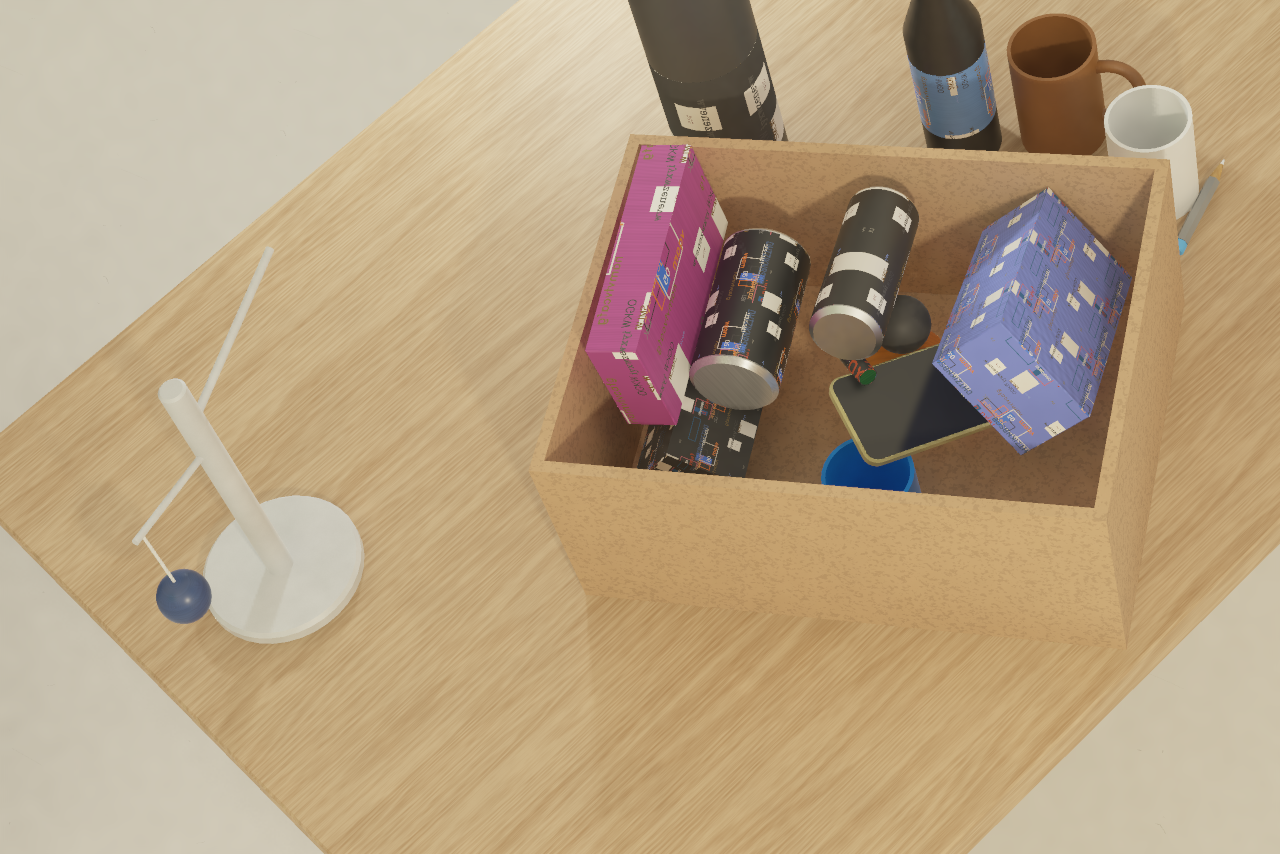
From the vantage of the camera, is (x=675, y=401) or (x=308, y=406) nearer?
(x=675, y=401)

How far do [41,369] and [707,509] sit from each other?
1673mm

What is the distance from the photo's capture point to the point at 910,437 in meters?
1.96

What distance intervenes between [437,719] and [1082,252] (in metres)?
0.57

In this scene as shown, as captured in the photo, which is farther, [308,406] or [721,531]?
[308,406]

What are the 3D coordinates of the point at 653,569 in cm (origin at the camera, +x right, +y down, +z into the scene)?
(1.0, 10.3, 201.1)

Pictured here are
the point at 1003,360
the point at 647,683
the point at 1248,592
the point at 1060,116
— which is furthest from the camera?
the point at 1248,592

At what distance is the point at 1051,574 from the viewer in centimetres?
188.3

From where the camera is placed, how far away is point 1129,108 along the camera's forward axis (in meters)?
2.12

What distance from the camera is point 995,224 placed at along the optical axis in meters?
2.03

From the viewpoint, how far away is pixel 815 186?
2.07 metres

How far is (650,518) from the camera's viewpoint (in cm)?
194.9

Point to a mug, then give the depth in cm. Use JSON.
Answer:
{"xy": [1060, 84], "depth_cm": 211.9}

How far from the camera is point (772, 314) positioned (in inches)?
78.86

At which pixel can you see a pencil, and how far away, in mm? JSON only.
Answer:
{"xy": [1199, 208], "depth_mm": 2131}

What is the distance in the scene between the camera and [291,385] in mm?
2243

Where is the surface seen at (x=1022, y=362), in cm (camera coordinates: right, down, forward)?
(25.9, -4.4, 189.0)

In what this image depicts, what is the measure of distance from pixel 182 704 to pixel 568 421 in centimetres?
38.0

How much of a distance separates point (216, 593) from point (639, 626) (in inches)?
13.11
